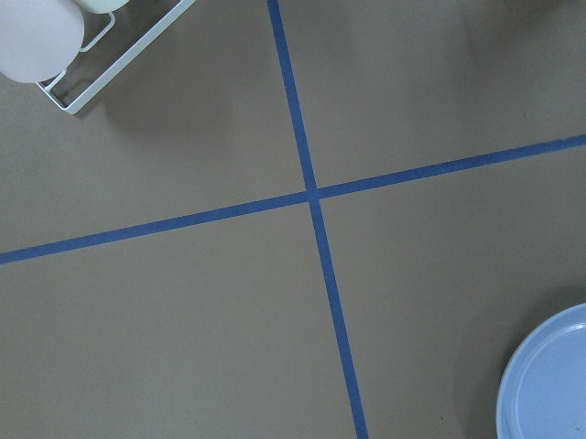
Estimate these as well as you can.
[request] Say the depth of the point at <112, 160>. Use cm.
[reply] 39.5
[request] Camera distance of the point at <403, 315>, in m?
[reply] 0.383
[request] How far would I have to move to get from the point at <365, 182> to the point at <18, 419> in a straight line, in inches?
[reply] 15.2
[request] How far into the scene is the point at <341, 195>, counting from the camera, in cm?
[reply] 38.9
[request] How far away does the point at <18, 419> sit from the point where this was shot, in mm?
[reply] 389
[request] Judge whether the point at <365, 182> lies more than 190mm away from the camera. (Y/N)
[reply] Y
